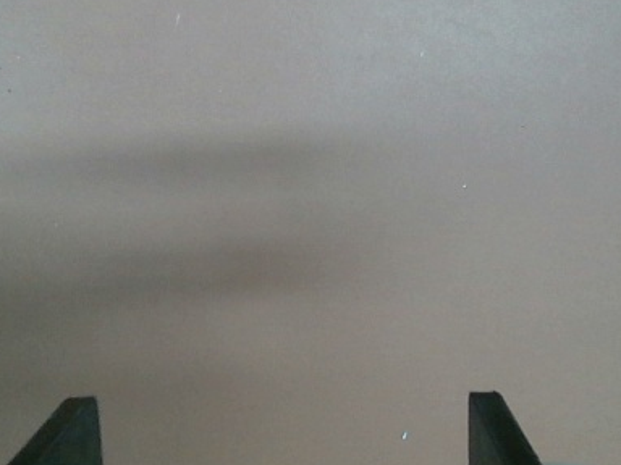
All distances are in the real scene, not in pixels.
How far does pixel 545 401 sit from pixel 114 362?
372 mm

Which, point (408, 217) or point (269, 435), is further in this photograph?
point (269, 435)

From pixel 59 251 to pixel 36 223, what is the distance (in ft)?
0.097

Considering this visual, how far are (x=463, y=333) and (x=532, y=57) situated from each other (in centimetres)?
23.2

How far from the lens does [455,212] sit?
1.647 ft

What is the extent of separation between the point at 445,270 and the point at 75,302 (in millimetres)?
314

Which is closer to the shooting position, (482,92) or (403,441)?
(482,92)

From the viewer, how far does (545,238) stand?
1.648ft

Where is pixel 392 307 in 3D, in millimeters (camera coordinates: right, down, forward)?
(68, 62, 527)

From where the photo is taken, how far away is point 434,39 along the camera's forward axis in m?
0.468

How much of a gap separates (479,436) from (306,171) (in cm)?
37.6

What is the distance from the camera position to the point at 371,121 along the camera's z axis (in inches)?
19.22

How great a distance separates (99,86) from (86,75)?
14 millimetres

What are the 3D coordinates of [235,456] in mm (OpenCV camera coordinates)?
(-66, 197, 574)

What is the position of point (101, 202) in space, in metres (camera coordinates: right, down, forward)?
(-0.173, -0.025, 0.522)

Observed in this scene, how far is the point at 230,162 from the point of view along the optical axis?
505mm

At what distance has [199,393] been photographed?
560mm

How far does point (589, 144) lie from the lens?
1.576 feet

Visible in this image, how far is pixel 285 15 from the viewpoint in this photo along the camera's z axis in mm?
471

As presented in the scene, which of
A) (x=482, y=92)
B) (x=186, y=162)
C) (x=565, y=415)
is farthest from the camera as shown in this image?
(x=565, y=415)

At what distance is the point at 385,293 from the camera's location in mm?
524

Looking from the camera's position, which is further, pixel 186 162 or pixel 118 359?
pixel 118 359

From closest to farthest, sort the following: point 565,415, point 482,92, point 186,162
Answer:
point 482,92 → point 186,162 → point 565,415
